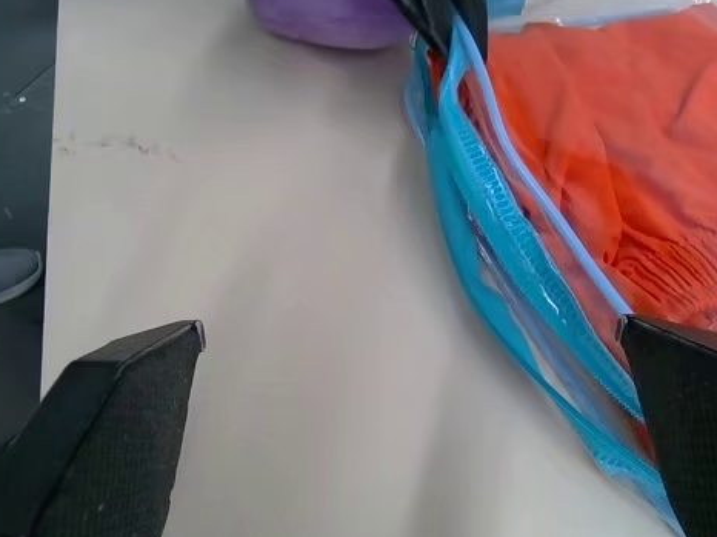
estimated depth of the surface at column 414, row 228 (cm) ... 21.8
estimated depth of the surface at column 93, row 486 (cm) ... 6.4
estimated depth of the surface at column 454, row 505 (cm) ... 17.4
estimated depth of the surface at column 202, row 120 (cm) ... 23.0
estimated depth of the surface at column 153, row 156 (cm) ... 22.0
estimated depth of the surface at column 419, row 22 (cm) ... 20.0
